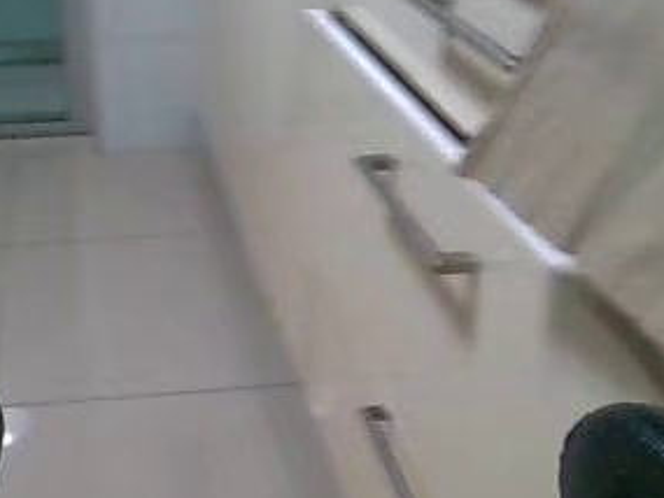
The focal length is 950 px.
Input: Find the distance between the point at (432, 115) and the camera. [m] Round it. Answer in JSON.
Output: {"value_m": 0.78}
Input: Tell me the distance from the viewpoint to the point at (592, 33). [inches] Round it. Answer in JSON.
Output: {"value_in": 19}
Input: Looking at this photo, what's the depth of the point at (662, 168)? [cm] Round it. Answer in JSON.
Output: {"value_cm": 42}
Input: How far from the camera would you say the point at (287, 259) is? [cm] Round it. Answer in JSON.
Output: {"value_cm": 134}
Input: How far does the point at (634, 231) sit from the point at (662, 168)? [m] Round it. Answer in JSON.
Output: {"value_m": 0.03}
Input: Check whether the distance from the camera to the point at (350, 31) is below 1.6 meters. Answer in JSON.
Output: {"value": true}
